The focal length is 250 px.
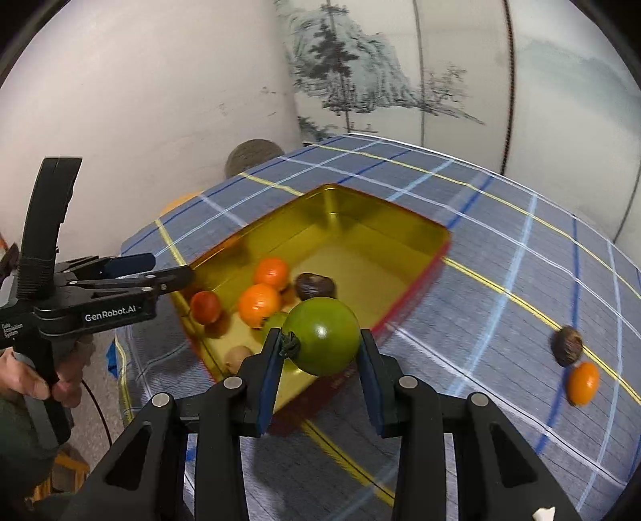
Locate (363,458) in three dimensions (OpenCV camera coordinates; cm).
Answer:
(3.2, 12.8, 13.2)

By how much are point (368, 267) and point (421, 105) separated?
3.461 ft

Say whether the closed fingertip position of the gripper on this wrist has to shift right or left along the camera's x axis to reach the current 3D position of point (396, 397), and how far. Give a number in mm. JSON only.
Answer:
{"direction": "right", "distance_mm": 25}

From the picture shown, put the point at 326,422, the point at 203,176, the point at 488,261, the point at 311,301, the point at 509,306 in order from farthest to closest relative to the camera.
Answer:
1. the point at 203,176
2. the point at 488,261
3. the point at 509,306
4. the point at 326,422
5. the point at 311,301

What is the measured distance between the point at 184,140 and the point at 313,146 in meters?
1.149

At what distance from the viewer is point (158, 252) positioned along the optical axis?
0.348 meters

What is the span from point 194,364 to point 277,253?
6.22 inches

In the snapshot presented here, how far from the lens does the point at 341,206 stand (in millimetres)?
316

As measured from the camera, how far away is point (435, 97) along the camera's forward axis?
2.501ft

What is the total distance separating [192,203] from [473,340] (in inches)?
20.75

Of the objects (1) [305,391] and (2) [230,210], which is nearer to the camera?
(1) [305,391]

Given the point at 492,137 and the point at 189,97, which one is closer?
the point at 492,137

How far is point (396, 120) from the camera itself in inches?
40.05

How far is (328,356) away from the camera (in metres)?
0.098

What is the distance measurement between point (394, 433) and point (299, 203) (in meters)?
0.267

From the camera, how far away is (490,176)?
392mm

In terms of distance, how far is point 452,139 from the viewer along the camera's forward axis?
78.9cm

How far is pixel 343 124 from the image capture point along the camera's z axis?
4.250 ft

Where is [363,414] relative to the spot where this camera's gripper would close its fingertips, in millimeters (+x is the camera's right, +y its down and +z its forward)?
(32, 68, 27)

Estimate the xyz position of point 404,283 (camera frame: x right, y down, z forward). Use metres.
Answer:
(0.087, 0.011, 0.237)

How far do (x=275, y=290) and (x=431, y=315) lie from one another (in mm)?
144

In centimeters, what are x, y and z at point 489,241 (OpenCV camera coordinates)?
(22.4, -4.1, 26.2)

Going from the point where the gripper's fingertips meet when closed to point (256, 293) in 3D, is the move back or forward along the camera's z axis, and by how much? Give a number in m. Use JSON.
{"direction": "forward", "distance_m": 0.079}

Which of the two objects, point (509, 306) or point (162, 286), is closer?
point (162, 286)

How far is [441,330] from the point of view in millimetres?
193

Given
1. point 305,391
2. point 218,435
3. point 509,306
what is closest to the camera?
point 218,435

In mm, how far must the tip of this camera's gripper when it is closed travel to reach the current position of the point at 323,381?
35
